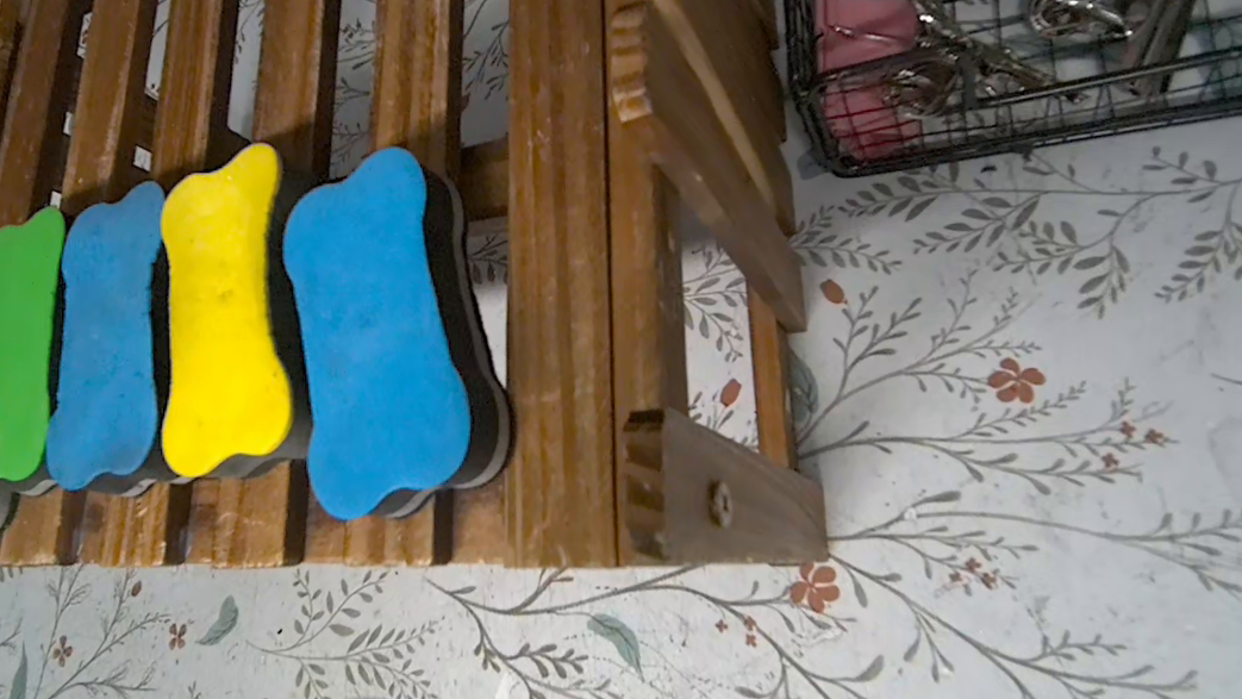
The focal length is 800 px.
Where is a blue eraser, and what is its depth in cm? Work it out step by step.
Position in the image: (107, 381)
Edges: (99, 479), (121, 200)
Size in the image = √((121 − 99)² + (479 − 200)²) = 280 px
Actual size ≈ 6.9 cm
Depth = focal length × actual size / size in the image = 800 × 6.9 / 280 = 19.7 cm
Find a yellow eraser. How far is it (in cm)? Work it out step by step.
Position in the image: (233, 342)
Edges: (231, 160), (231, 460)
Size in the image = 460 − 160 = 300 px
Actual size ≈ 7.0 cm
Depth = focal length × actual size / size in the image = 800 × 7.0 / 300 = 18.7 cm
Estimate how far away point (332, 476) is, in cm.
16.4
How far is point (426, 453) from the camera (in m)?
0.156
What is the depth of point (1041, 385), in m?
0.262
